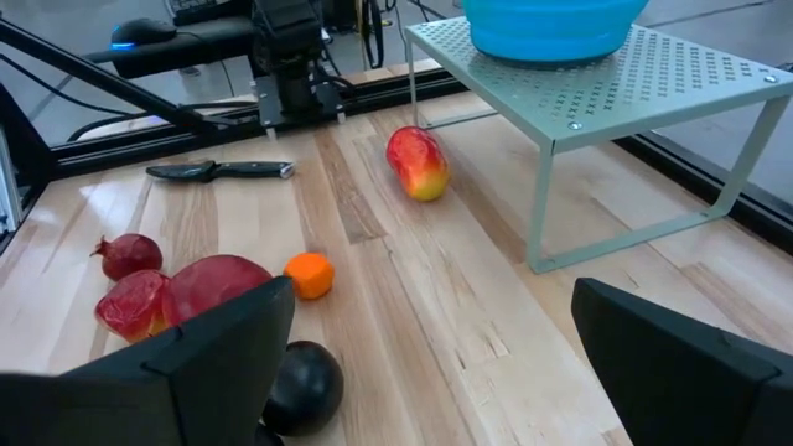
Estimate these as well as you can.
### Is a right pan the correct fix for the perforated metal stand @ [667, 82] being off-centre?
Yes.

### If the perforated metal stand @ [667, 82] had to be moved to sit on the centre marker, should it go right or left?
Left.

